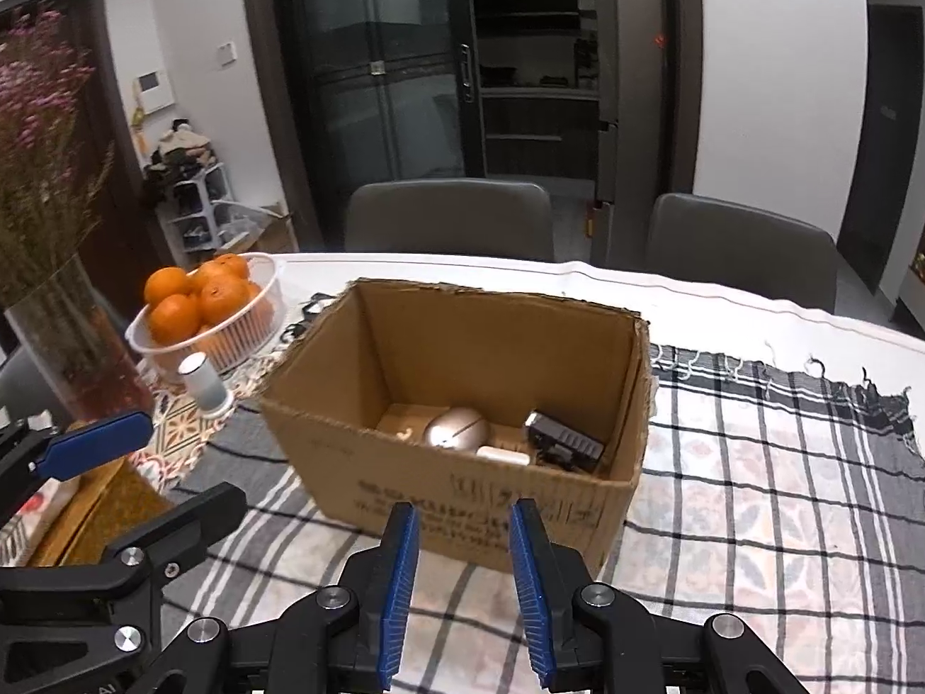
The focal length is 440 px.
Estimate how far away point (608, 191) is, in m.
1.483
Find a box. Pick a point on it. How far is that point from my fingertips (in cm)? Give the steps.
Where the fingertips would meet: pixel (464, 522), depth ≈ 12.9 cm
Box: pixel (397, 353), depth ≈ 38.9 cm
Ahead = object depth − fingertip depth = 38.9 − 12.9 = 26.0 cm
Right of the fingertips ≈ -5.8 cm
Down from the fingertips ≈ -8.0 cm
Straight-line distance = √(ahead² + right² + down²) = √(26.0² + (-5.8)² + (-8.0)²) = 27.8 cm
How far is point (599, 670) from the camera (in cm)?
6.4
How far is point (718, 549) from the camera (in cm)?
30.1
